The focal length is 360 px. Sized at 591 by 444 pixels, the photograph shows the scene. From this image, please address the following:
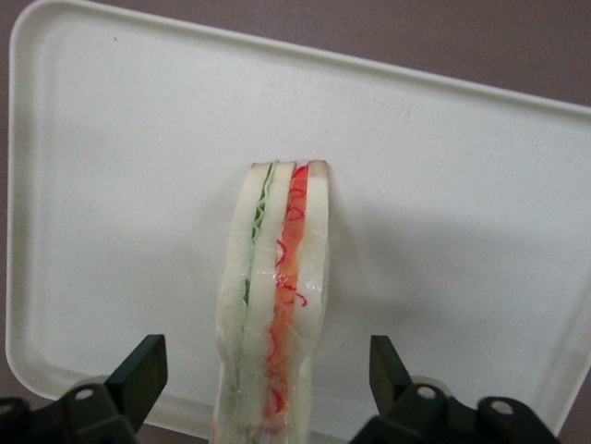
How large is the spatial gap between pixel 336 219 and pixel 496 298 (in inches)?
4.42

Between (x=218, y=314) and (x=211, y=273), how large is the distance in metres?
0.088

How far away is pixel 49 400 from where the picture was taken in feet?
0.904

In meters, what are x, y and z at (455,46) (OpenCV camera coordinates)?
(0.087, -0.099, 0.196)

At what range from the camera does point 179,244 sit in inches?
9.29

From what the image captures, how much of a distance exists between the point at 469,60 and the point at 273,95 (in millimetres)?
111

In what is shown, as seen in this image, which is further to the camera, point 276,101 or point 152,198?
point 152,198

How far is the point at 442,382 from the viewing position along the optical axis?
9.45 inches

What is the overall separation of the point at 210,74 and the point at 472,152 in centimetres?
16.0

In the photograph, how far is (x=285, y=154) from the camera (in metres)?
0.217

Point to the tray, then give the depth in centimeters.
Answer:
[121, 185], 23.1 centimeters

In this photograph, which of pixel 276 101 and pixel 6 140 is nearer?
pixel 276 101

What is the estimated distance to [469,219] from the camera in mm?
215

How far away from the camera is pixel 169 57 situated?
0.210m

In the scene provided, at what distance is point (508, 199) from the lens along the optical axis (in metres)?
0.210

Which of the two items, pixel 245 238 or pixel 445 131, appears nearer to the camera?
pixel 245 238

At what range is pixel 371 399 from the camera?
248 millimetres

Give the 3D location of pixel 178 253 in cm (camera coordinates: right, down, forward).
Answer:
(-7.9, 1.8, 23.8)

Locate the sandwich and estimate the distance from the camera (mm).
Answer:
(273, 296), 148 mm
